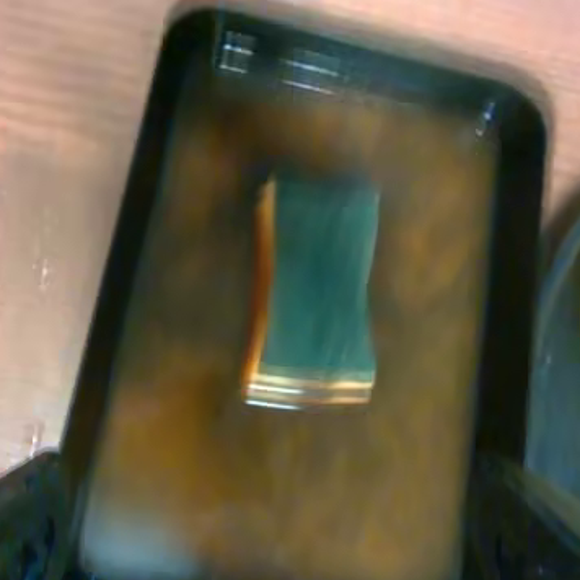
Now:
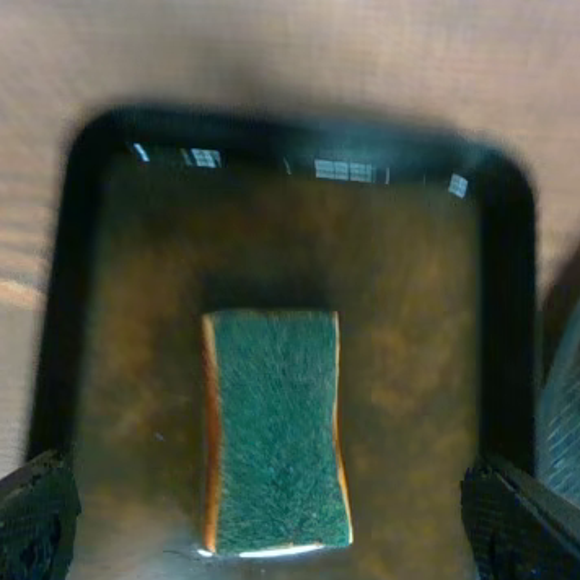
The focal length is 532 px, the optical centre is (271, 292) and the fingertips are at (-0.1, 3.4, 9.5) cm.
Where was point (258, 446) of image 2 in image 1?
[303, 293]
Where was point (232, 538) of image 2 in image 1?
[273, 362]
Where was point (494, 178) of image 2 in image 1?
[514, 118]
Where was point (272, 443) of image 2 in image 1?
[315, 292]
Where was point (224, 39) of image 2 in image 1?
out of view
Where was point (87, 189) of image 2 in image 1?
[174, 73]
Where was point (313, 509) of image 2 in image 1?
[343, 351]
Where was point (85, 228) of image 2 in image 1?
[168, 105]
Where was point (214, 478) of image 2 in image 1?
[261, 316]
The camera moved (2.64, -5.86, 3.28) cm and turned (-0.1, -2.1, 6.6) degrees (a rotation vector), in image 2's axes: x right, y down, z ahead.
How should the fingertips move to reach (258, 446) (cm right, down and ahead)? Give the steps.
In image 1: (303, 293)
Lens distortion: small
With the camera's turn undone = (303, 293) rotated by (0.1, 2.1, -6.6) degrees = (322, 287)
Disparity in y = 287 - 446 = -159 px
Pixels from centre = 287 - 292 = -5 px
Depth = (focal length * move down - pixels from centre * move ahead) / disparity = (532 * (-5.86) - (-5) * 3.28) / (-159) = (-3117.52 - (-16.4)) / (-159) = -3101.12 / (-159) = 19.5 cm
Right of the camera = (x - centre x) * depth / focal length = (258 - 271) * 19.5 / 532 = -0.5 cm
Down from the camera = (y - centre y) * depth / focal length = (446 - 292) * 19.5 / 532 = 5.6 cm
Offset = (right, down, depth) - fingertips = (-0.5, 5.6, 19.5) - (-0.1, 3.4, 9.5) = (-0.4, 2.2, 10.0) cm
Between the fingers? no
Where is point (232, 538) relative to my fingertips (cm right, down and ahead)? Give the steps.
In image 1: (273, 362)
Lens distortion: small
With the camera's turn undone = (273, 362) rotated by (0.1, 2.1, -6.6) degrees = (300, 359)
Disparity in y = 359 - 538 = -179 px
Pixels from centre = 359 - 292 = 67 px
Depth = (focal length * move down - pixels from centre * move ahead) / disparity = (532 * (-5.86) - 67 * 3.28) / (-179) = (-3117.52 - 219.76) / (-179) = -3337.28 / (-179) = 18.6 cm
Right of the camera = (x - centre x) * depth / focal length = (232 - 271) * 18.6 / 532 = -1.4 cm
Down from the camera = (y - centre y) * depth / focal length = (538 - 292) * 18.6 / 532 = 8.6 cm
Offset = (right, down, depth) - fingertips = (-1.4, 8.6, 18.6) - (-0.1, 3.4, 9.5) = (-1.3, 5.2, 9.1) cm
Between the fingers? no
